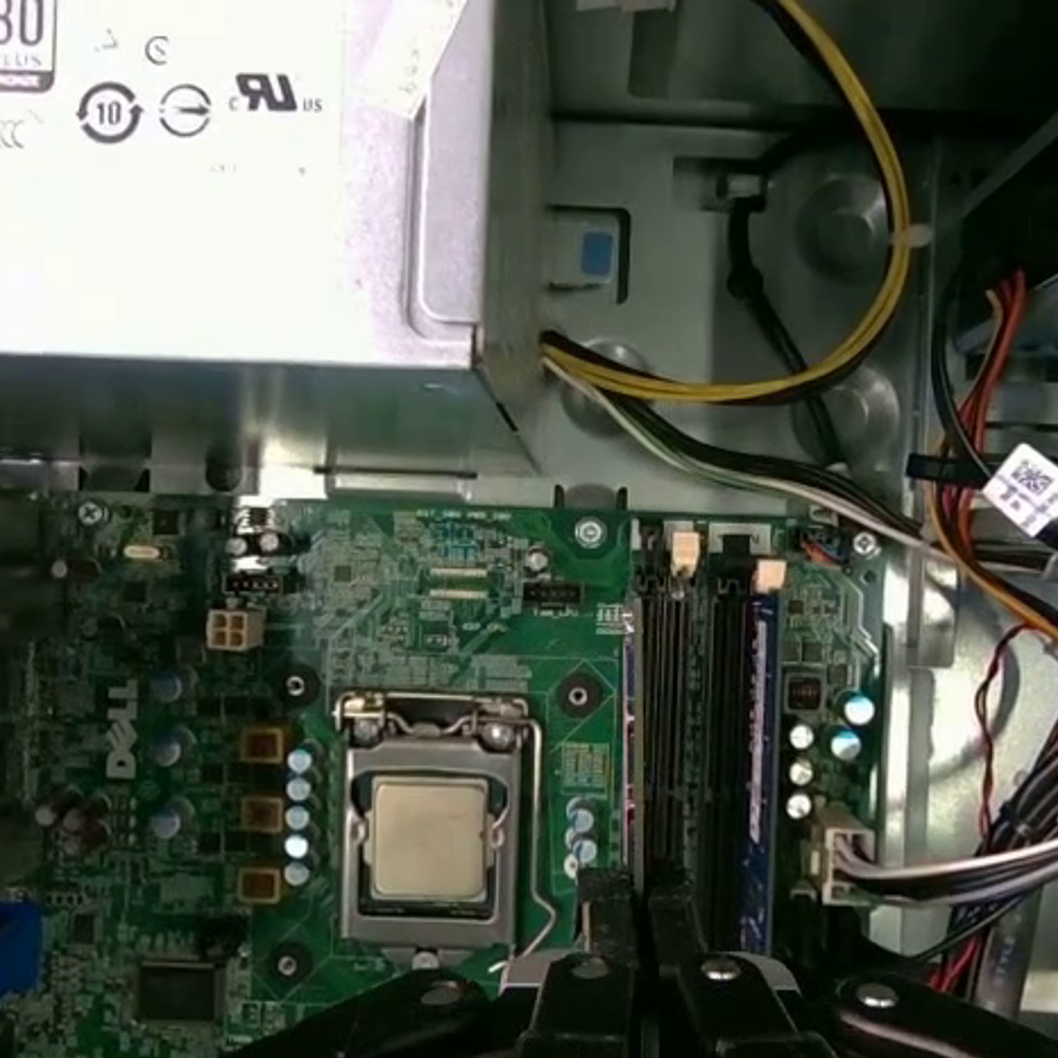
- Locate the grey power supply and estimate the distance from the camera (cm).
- x=155, y=207, 9.6cm
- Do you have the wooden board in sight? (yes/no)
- no
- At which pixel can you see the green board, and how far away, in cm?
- x=431, y=594, 23.8cm
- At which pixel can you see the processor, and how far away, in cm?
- x=431, y=832, 23.1cm
